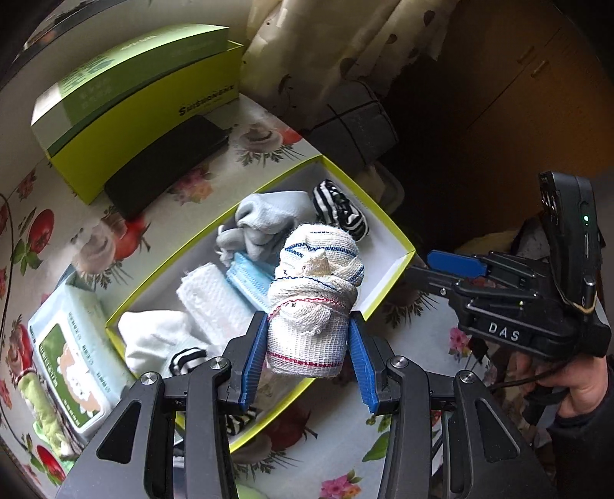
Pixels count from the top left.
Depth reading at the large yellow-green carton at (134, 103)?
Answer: 16.3 cm from the camera.
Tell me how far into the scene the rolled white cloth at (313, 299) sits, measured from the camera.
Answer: 10.3 cm or so.
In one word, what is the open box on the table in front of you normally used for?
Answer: Storage
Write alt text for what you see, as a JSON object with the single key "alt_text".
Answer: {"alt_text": "A black gripper with blue pads holds a rolled white cloth above an open box of soft items on a floral tablecloth."}
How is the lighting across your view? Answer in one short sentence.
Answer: The table is fairly well lit, but the upper right of the view is dark and shadowy.
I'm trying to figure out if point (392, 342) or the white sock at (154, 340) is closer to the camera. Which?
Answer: Going with the white sock at (154, 340).
